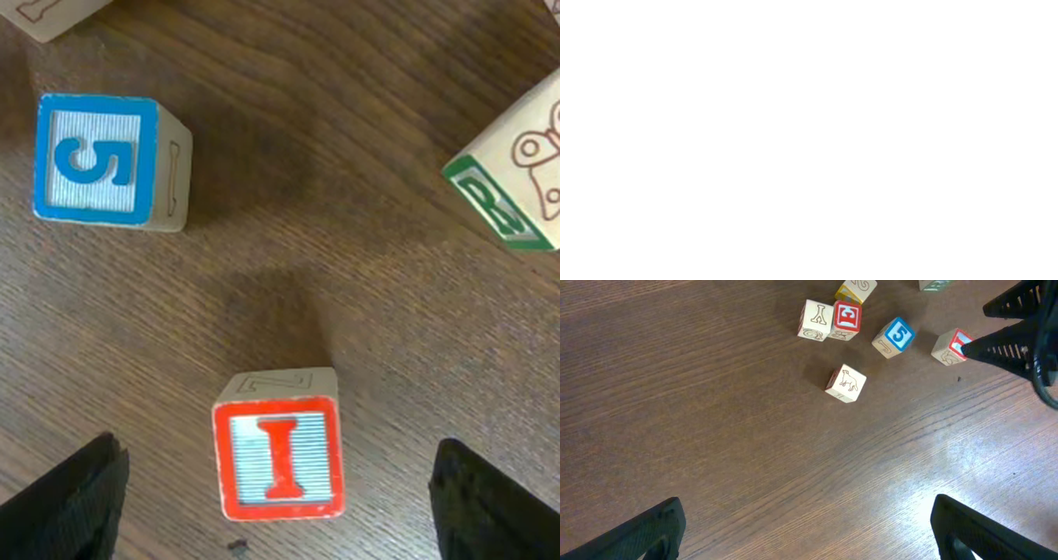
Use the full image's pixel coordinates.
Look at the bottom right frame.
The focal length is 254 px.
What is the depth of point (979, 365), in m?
0.345
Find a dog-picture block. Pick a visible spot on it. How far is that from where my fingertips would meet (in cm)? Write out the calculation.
Where the fingertips would meet: pixel (807, 510), depth ≈ 9.5 cm
Dog-picture block: pixel (847, 383), depth ≈ 26.9 cm
Forward = object depth - fingertip depth = 26.9 - 9.5 = 17.4 cm
Right of the fingertips ≈ 4.1 cm
Down from the fingertips ≈ -7.4 cm
Total distance = √(forward² + right² + down²) = √(17.4² + 4.1² + (-7.4)²) = 19.3 cm
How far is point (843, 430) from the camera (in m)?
0.299
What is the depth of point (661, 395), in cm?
25.5
